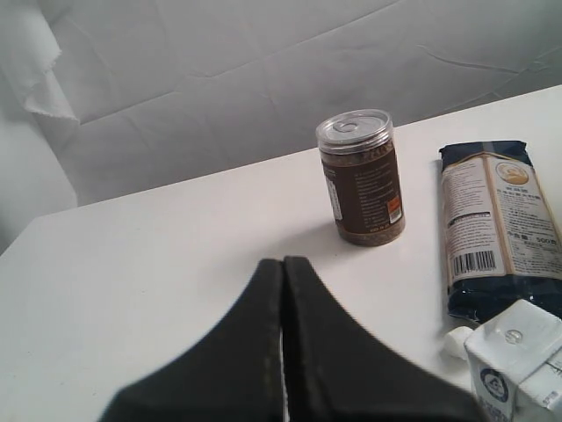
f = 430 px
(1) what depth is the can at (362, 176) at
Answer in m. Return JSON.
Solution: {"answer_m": 0.379}
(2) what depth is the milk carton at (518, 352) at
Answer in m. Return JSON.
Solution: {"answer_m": 0.209}
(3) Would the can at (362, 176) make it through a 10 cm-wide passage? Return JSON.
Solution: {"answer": true}
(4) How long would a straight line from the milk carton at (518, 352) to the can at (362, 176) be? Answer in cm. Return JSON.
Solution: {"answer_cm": 19.7}
